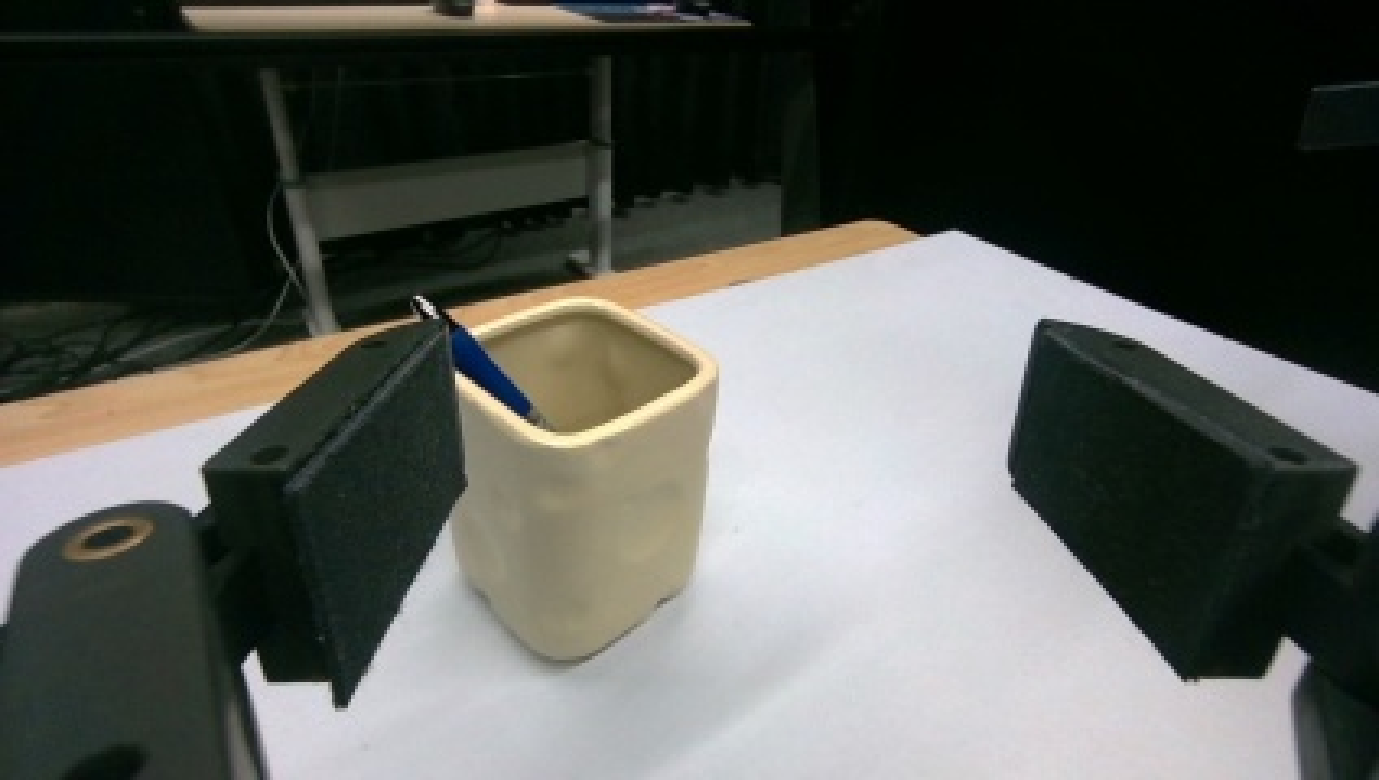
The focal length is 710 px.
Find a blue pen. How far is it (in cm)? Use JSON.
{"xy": [479, 378], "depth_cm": 22.5}
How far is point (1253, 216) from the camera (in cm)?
89.4
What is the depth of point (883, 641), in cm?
28.3
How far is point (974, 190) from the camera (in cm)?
131.3
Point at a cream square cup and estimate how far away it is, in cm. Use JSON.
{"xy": [577, 518], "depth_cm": 22.0}
